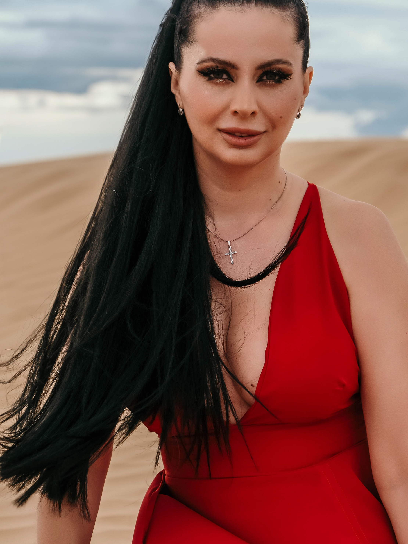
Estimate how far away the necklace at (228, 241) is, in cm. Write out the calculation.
Endpoints: (285, 171), (224, 256)
Physical span ≈ 12.6 cm
Apparent span = √((285 − 224)² + (256 − 171)²) = 105 px
Focal length ≈ 1550 px
Depth = focal length × physical span / apparent span = 1550 × 12.6 / 105 = 186.0 cm
